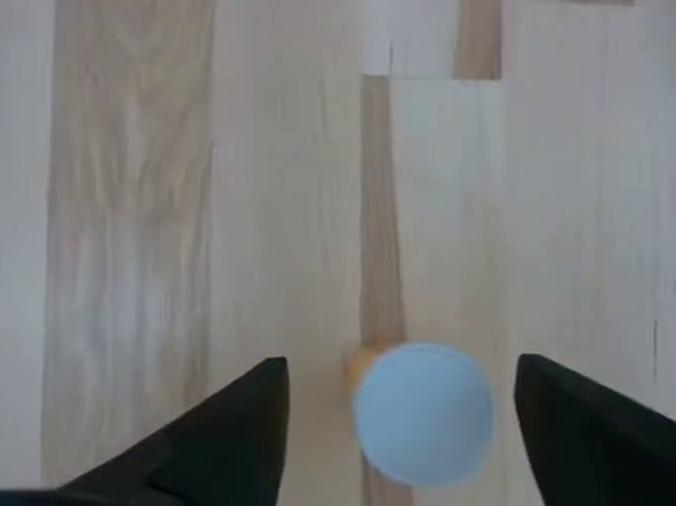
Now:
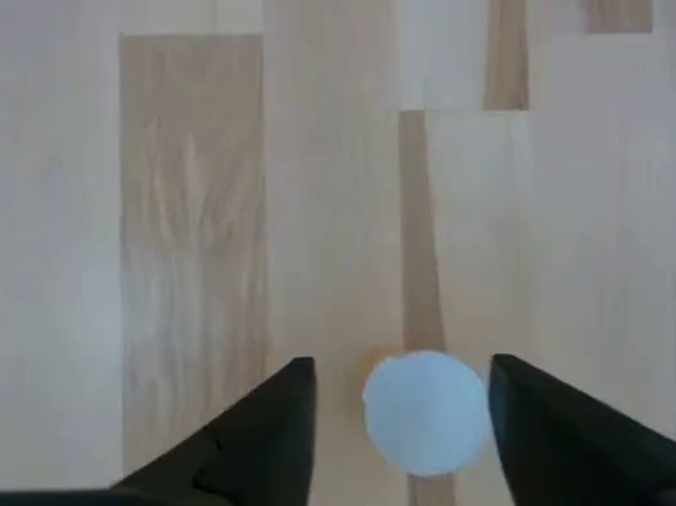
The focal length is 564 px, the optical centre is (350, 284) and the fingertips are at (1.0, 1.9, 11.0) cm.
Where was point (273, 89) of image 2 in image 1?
[224, 46]
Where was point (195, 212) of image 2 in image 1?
[133, 175]
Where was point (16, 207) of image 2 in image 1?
out of view
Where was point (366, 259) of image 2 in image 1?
[322, 234]
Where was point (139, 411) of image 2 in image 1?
[61, 393]
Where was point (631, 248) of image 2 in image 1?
[608, 234]
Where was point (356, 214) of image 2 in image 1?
[311, 184]
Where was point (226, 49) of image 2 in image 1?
[173, 1]
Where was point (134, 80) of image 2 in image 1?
[71, 29]
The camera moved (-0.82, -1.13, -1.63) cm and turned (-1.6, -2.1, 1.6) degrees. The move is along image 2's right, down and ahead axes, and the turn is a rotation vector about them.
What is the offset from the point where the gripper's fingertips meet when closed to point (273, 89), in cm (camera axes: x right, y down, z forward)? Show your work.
Match in image 1: (224, 46)
Lens distortion: small
Without the rotation = (224, 46) rotated by (1.6, 2.1, -1.6) degrees = (237, 33)
Shift in y = 33 - 89 = -56 px
Pixels from centre = 33 - 284 = -251 px
Depth = (focal length * move down - pixels from centre * move ahead) / shift = (564 * (-1.13) - (-251) * (-1.63)) / (-56) = (-637.32 - 409.13) / (-56) = -1046.45 / (-56) = 18.7 cm
Right of the camera = (x - centre x) * depth / focal length = (273 - 350) * 18.7 / 564 = -2.6 cm
Down from the camera = (y - centre y) * depth / focal length = (89 - 284) * 18.7 / 564 = -6.5 cm
From the fingertips = (right, down, depth) - fingertips = (-2.6, -6.5, 18.7) - (1.0, 1.9, 11.0) = (-3.6, -8.4, 7.7) cm
If I closed now, would that point be between the fingertips? no
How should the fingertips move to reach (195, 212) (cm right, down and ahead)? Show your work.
Match in image 1: (133, 175)
Lens distortion: small
Without the rotation = (133, 175) rotated by (1.6, 2.1, -1.6) degrees = (152, 166)
Shift in y = 166 - 212 = -46 px
Pixels from centre = 166 - 284 = -118 px
Depth = (focal length * move down - pixels from centre * move ahead) / shift = (564 * (-1.13) - (-118) * (-1.63)) / (-46) = (-637.32 - 192.34) / (-46) = -829.66 / (-46) = 18.0 cm
Right of the camera = (x - centre x) * depth / focal length = (195 - 350) * 18.0 / 564 = -4.9 cm
Down from the camera = (y - centre y) * depth / focal length = (212 - 284) * 18.0 / 564 = -2.3 cm
From the fingertips = (right, down, depth) - fingertips = (-4.9, -2.3, 18.0) - (1.0, 1.9, 11.0) = (-5.9, -4.2, 7.0) cm
If I closed now, would that point be between the fingertips? no
